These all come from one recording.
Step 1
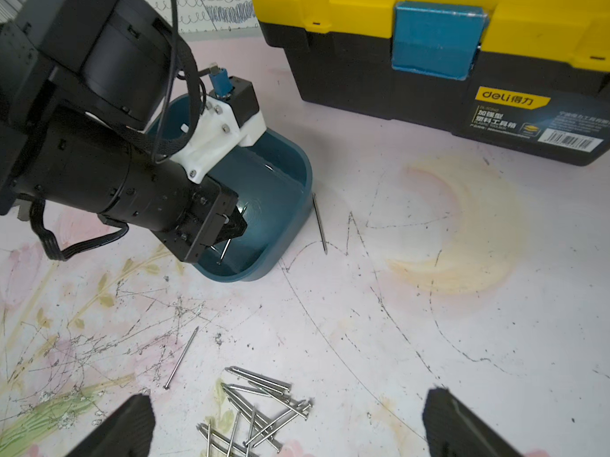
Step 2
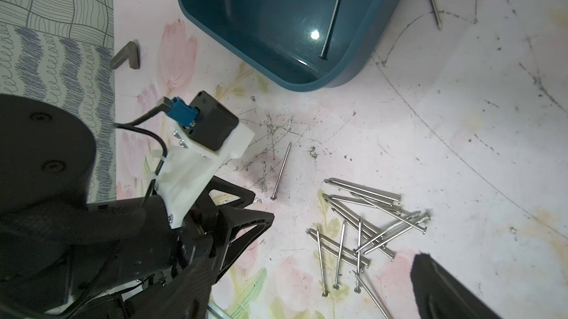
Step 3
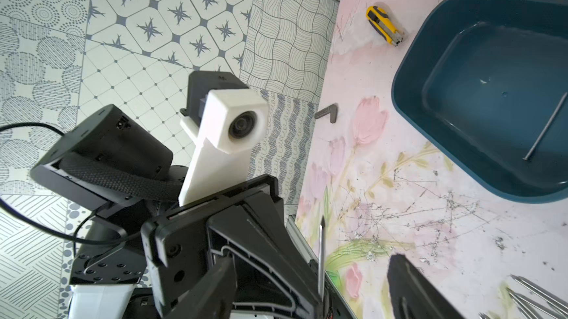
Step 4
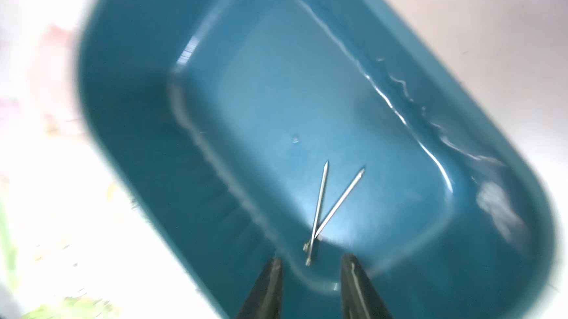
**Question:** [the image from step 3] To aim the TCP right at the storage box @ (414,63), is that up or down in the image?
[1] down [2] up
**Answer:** 2

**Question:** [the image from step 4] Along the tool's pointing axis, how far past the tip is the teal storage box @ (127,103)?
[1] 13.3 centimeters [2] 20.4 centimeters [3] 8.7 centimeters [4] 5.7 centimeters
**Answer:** 3

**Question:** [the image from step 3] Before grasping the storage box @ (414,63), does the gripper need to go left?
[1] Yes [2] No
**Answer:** 2

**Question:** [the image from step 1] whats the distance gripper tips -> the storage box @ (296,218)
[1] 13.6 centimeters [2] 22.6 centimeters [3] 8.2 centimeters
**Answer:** 2

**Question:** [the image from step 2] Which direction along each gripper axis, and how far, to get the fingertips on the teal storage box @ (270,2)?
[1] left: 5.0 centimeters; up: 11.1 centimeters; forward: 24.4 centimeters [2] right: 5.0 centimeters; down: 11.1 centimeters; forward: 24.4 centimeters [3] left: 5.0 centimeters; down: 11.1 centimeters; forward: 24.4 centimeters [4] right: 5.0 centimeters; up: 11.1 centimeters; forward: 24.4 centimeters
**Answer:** 1

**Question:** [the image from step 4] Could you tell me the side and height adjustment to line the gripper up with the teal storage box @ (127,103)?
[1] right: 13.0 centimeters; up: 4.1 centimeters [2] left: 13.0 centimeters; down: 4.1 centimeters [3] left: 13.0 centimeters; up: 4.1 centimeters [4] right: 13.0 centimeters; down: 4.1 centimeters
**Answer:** 3

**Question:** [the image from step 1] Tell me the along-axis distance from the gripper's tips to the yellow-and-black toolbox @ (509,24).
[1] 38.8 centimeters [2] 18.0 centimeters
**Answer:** 2

